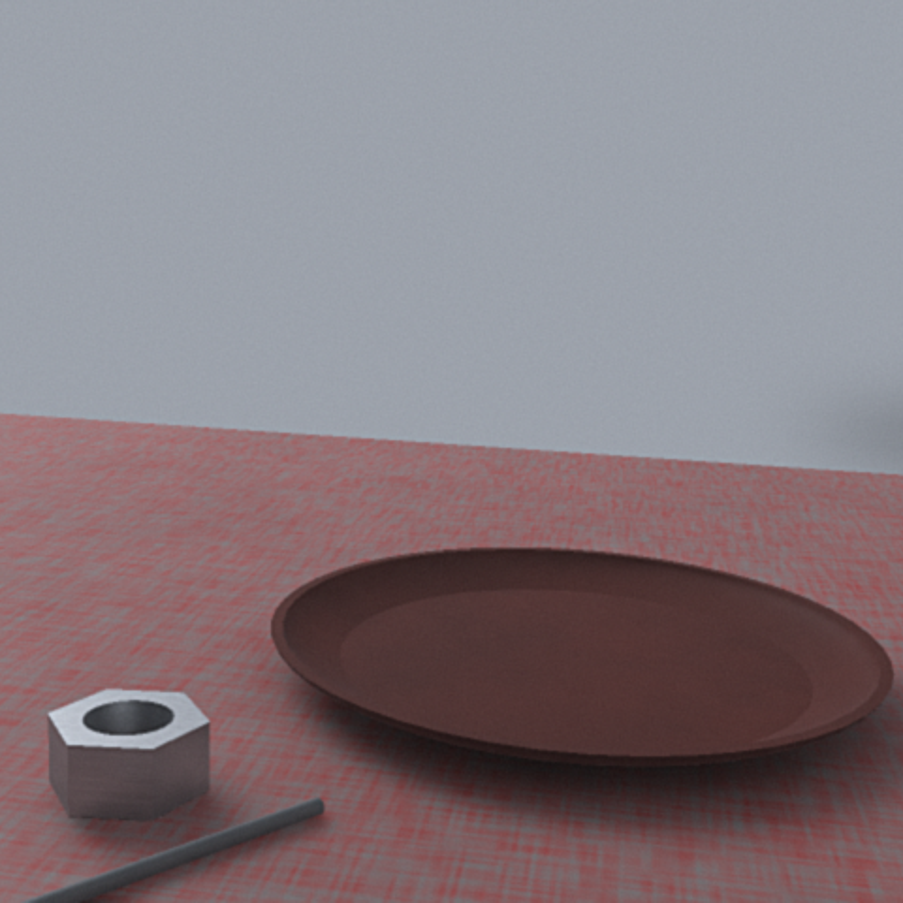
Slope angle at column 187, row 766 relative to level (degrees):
90°
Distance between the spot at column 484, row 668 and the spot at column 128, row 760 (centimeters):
12.4 cm
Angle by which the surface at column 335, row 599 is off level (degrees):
29°
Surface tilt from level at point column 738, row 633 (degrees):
2°
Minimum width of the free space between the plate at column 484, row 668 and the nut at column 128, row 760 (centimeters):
3.6 cm
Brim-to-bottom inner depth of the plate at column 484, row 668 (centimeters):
1.0 cm
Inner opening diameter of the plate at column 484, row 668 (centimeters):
17.0 cm
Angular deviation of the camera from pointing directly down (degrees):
79°
